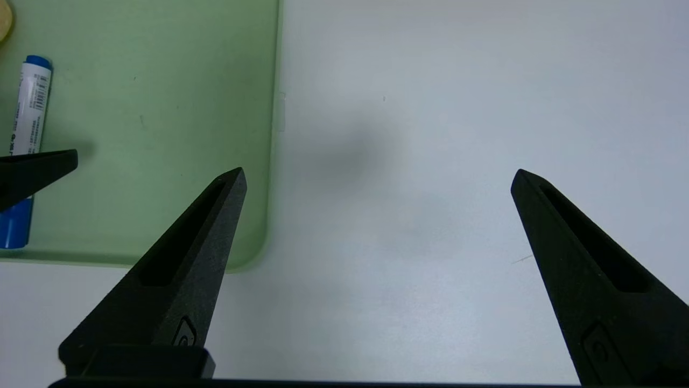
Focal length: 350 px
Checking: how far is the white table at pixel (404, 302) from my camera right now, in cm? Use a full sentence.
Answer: Seen from the camera, the white table at pixel (404, 302) lies at a depth of 27.0 centimeters.
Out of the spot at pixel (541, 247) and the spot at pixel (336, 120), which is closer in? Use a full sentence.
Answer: Comparing how far the spot at pixel (541, 247) and the spot at pixel (336, 120) are from the camera, the nearer is the spot at pixel (541, 247).
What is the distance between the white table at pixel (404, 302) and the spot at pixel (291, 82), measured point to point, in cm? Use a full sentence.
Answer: The real-world distance between the white table at pixel (404, 302) and the spot at pixel (291, 82) is approximately 19.3 centimeters.
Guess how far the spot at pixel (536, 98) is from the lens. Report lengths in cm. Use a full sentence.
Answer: The z-distance from the camera to the spot at pixel (536, 98) is 27.4 centimeters.
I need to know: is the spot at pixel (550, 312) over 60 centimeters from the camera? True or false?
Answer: False.
